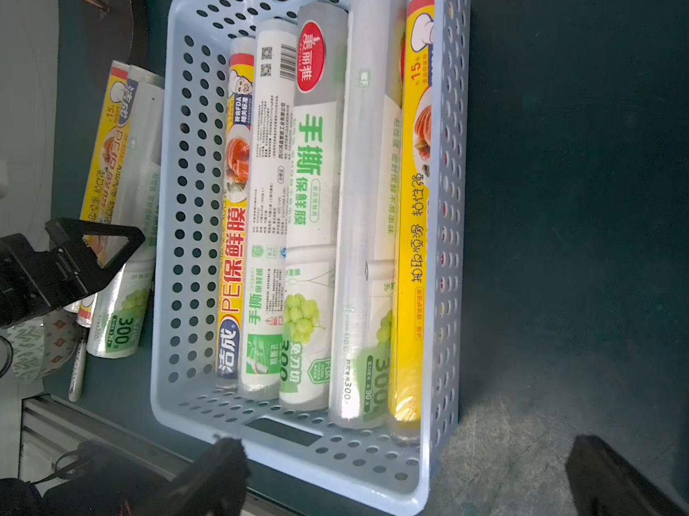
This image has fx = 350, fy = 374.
Prompt: Depth of the point at <392, 278> from the viewer in metres? Use a full sentence.
Response: The range from the camera to the point at <392, 278> is 0.247 m.

Prompt: Tell me which of the point at <44, 421> and the point at <627, 147> is more distant from the lens. Use a full sentence.
Response: Between the point at <44, 421> and the point at <627, 147>, the one lying at greater depth is the point at <44, 421>.

Prompt: Of the point at <203, 188> and the point at <349, 316>, which lies nearer to the camera? Use a full sentence.
Response: Checking the point at <203, 188> against the point at <349, 316>, the one with less depth is the point at <349, 316>.

Prompt: depth of the point at <436, 254>
Answer in metres. Use a full sentence.
Response: From the viewpoint of this photo, the point at <436, 254> is 0.188 m away.

Prompt: What's the depth of the point at <481, 38> in this frame in metres? Use a full sentence.
Response: The range from the camera to the point at <481, 38> is 0.254 m.

